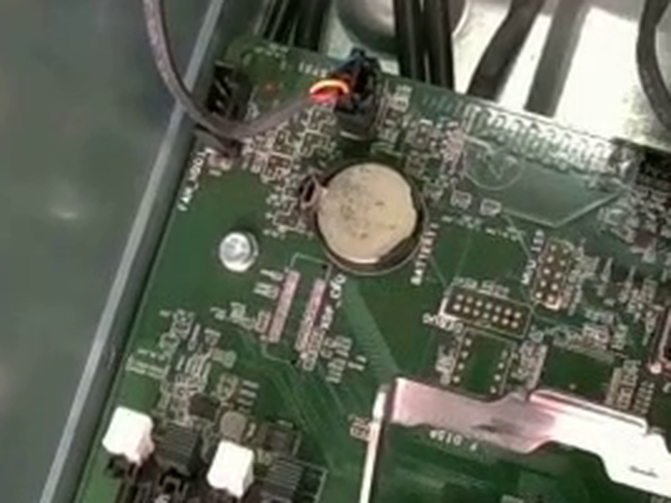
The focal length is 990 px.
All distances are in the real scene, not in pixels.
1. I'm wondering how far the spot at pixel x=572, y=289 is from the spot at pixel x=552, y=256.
The distance is about 8 mm.
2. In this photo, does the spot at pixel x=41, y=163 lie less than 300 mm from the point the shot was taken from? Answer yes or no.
yes
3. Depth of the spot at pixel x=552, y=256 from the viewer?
About 194 mm.
